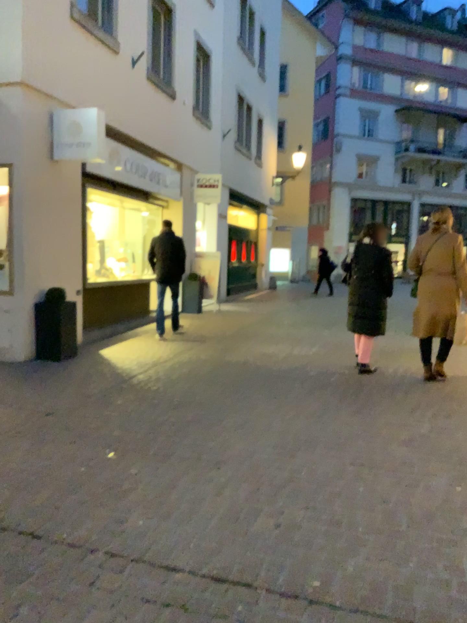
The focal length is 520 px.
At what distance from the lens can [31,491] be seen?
288cm

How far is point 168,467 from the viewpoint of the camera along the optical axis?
3.14 meters

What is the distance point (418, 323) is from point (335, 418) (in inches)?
56.5

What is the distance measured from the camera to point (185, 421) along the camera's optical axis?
13.2 feet

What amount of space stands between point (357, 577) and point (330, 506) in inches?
22.4

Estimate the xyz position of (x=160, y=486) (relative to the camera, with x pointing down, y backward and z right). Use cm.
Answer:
(101, -288, -40)

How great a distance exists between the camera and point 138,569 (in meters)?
2.13

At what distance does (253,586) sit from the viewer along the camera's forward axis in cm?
199

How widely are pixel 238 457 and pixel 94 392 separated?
7.02ft

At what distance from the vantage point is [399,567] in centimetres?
207

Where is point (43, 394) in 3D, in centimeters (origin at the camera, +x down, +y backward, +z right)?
(84, -489, -178)

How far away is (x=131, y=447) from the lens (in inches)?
137

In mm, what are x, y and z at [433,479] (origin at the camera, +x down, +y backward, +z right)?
(960, -2854, 1101)

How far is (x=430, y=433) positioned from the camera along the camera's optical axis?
358 cm

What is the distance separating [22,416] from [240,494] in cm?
231

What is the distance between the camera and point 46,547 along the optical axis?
91.1 inches
